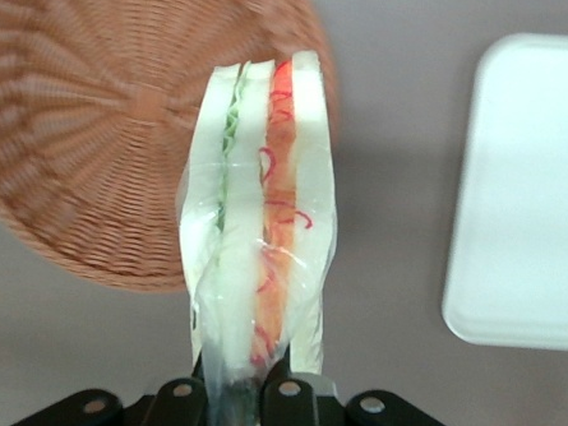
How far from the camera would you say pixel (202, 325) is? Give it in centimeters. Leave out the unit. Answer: 14.5
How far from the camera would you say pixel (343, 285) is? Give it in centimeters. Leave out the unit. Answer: 45.6
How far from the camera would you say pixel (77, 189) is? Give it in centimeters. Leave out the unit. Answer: 42.5
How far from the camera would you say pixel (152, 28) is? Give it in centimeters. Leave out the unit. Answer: 38.0
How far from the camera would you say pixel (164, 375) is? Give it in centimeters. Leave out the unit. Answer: 49.6
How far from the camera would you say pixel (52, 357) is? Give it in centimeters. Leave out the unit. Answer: 49.7
